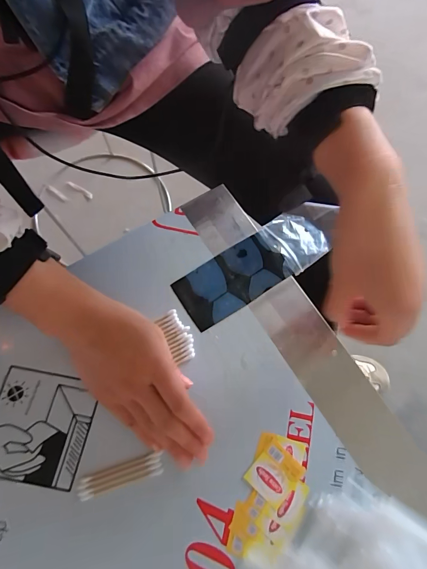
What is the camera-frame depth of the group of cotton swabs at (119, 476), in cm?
28.1
